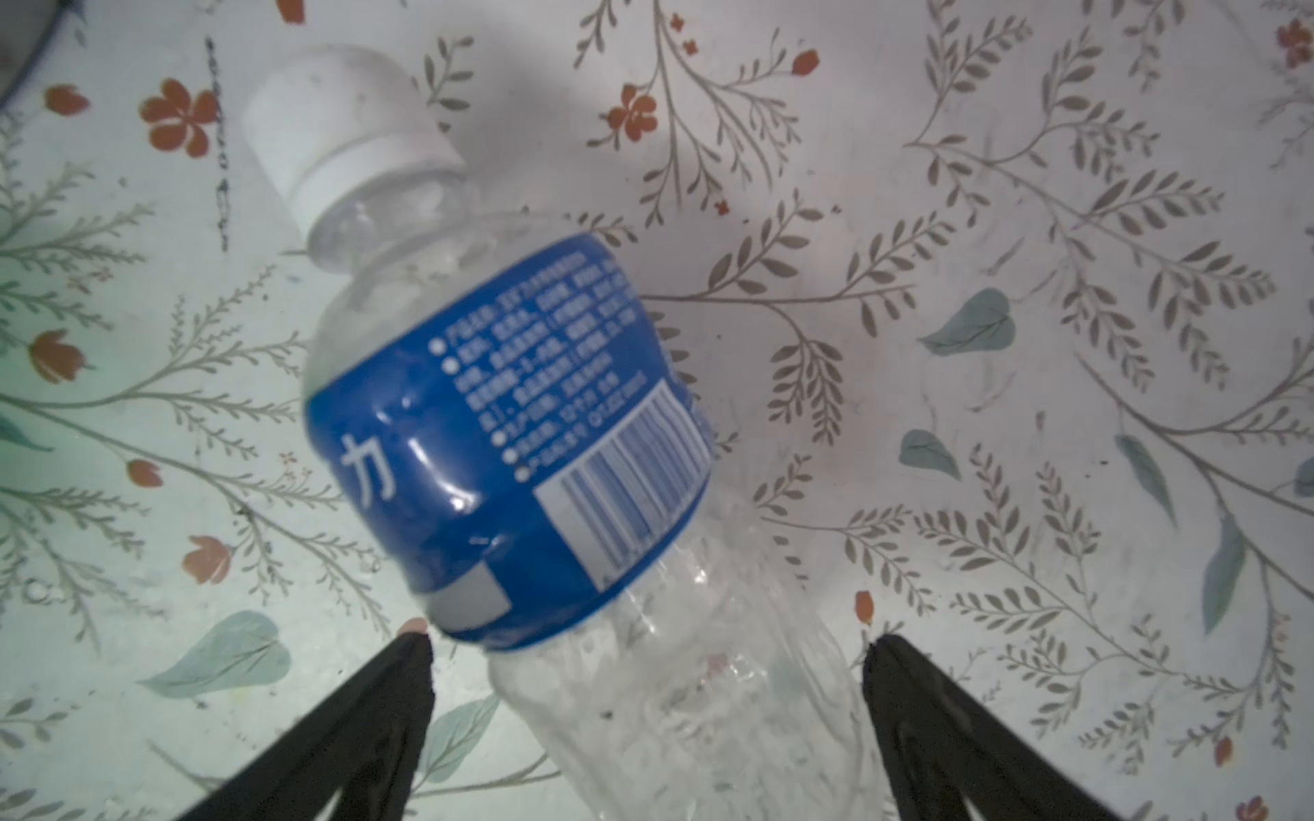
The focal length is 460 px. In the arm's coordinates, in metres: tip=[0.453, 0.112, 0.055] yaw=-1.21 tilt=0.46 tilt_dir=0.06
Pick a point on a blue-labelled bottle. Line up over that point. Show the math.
Blue-labelled bottle: pixel (508, 432)
Going straight down, the gripper lands at: (635, 587)
Gap right in the picture ≈ -0.025 m
Gap up in the picture ≈ 0.047 m
Picture right, in the arm's axes = (cos(yaw), sin(yaw)) = (cos(-1.21), sin(-1.21)) = (0.353, -0.936)
Picture up, in the arm's axes = (-sin(yaw), cos(yaw)) = (0.936, 0.353)
Move = gap right × picture right + gap up × picture up = -0.025 × (0.353, -0.936) + 0.047 × (0.936, 0.353) = (0.035, 0.040) m
Target = tip + move = (0.453, 0.112) + (0.035, 0.040) = (0.488, 0.152) m
Distance to move = √(0.035² + 0.040²) = 0.053 m
Lined up before moving (within 0.02 m)? 0.053 ≥ 0.02, so no
